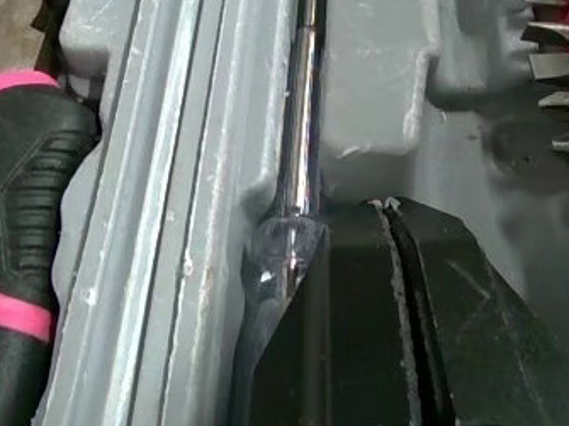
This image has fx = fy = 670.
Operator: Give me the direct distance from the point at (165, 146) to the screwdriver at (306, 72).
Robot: About 2.8 cm apart.
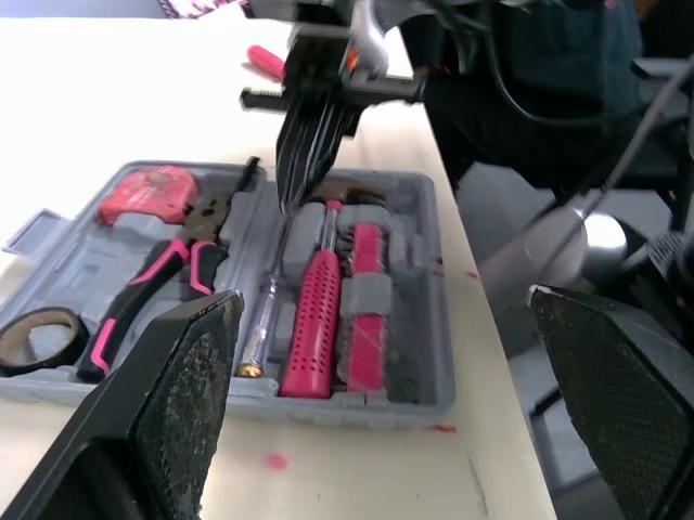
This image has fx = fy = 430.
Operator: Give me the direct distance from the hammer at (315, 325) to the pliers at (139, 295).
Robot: About 10.2 cm apart.
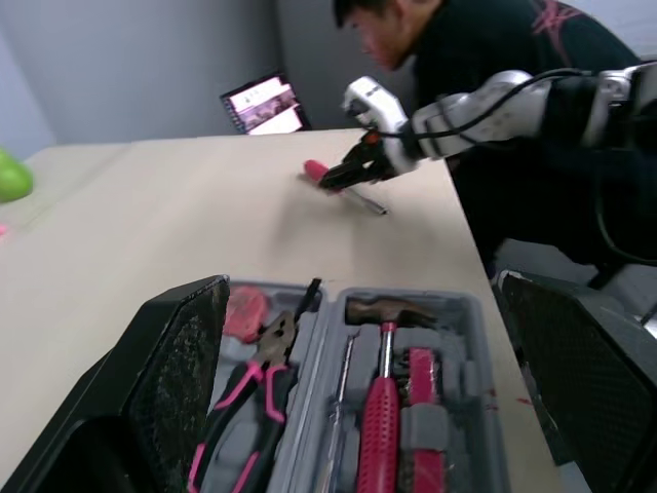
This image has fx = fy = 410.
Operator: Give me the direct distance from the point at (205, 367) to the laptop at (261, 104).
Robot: About 108.4 cm apart.
